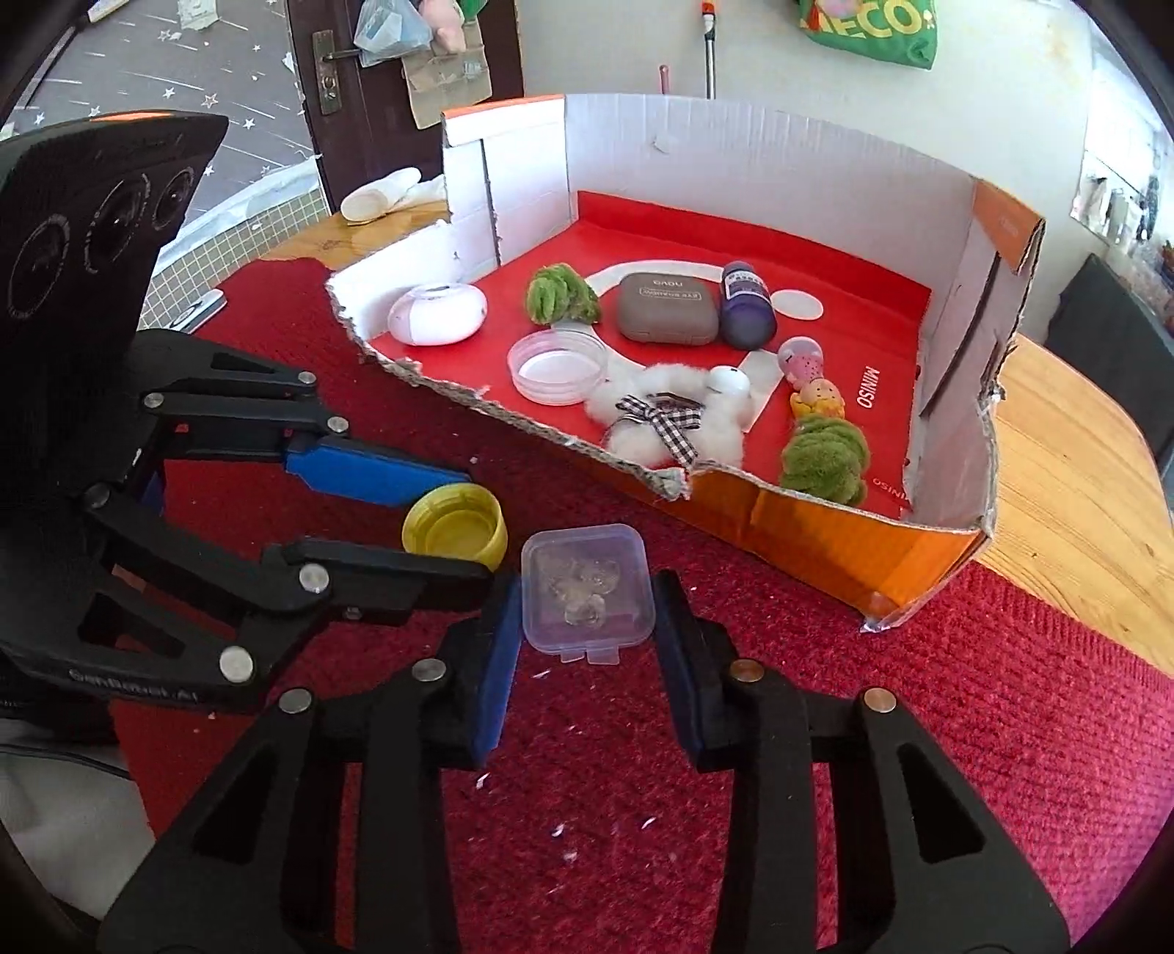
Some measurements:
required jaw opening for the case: 0.030 meters
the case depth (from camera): 0.102 meters
